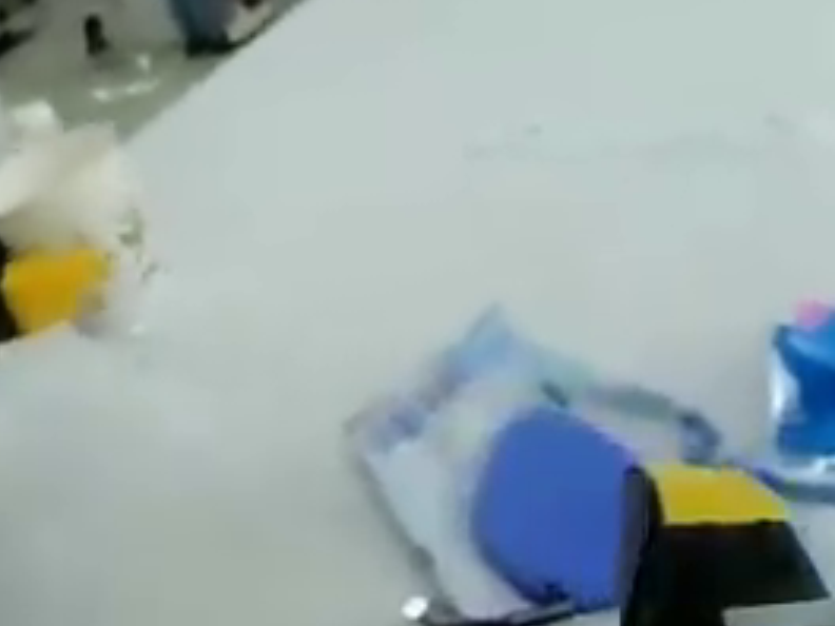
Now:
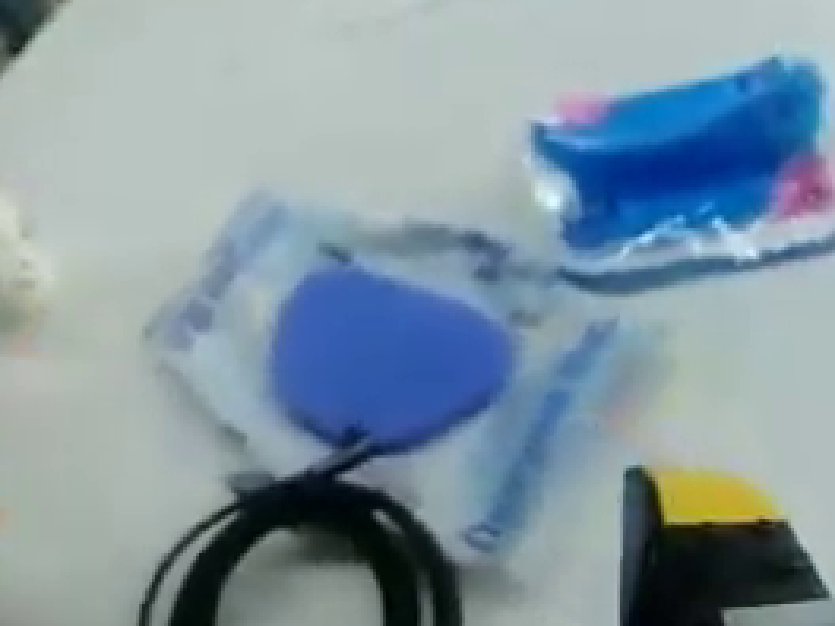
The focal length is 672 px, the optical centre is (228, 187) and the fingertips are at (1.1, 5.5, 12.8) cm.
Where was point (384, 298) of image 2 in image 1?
[598, 456]
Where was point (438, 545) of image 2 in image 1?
out of view
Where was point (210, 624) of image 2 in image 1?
out of view
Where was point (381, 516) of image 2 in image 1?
out of view
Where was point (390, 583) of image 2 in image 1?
out of view
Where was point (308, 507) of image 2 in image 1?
out of view
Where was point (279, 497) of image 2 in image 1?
out of view
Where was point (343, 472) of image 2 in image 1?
out of view
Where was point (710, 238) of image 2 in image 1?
out of view
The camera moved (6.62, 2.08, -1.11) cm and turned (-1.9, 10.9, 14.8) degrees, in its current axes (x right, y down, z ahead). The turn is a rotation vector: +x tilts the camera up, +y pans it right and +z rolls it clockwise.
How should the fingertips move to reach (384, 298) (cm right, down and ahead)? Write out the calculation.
In image 1: (598, 456)
Lens distortion: too large to triangulate
Depth by eye ≈ 27.5 cm
Right of the camera ≈ 6.5 cm
Down from the camera ≈ 4.7 cm
Offset = (right, down, depth) − fingertips = (6.5, 4.7, 27.5) − (1.1, 5.5, 12.8) = (5.4, -0.8, 14.7) cm
Between the fingers? no
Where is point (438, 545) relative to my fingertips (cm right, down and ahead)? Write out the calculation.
In image 1: out of view, so can't triangulate
Depth by eye ≈ 17.2 cm
Right of the camera ≈ 6.2 cm
Down from the camera ≈ 10.6 cm
Offset = (right, down, depth) − fingertips = (6.2, 10.6, 17.2) − (1.1, 5.5, 12.8) = (5.1, 5.1, 4.4) cm
Between the fingers? no
